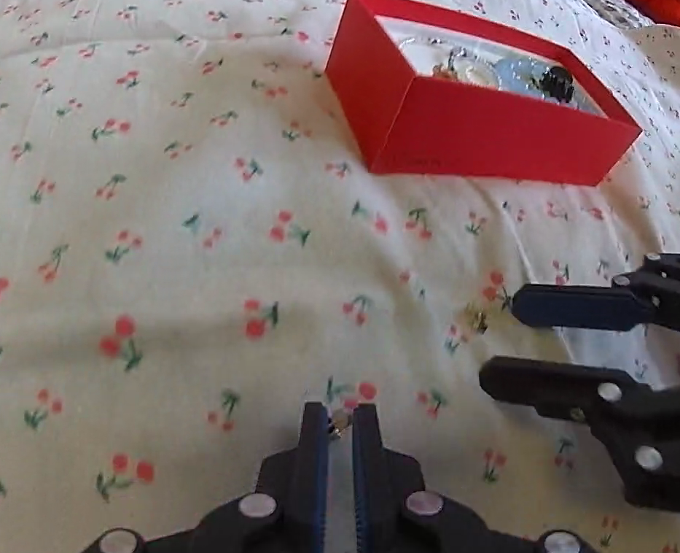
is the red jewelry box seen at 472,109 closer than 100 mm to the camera no
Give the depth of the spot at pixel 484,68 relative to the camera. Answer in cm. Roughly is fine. It's 24 cm away.
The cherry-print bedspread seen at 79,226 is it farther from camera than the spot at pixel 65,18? no
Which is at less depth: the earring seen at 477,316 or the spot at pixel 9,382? I'd say the spot at pixel 9,382.
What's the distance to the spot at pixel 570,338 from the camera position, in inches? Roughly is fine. Estimated at 7 in.
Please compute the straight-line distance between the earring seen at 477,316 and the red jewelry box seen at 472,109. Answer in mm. Approximately 92 mm.
